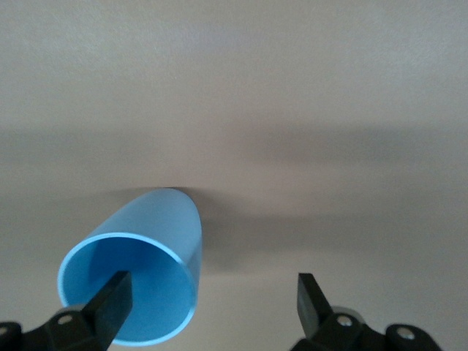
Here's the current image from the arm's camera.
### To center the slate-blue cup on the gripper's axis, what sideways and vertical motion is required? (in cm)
3.5 left, 2.8 up

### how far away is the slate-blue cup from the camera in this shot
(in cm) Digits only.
15.0

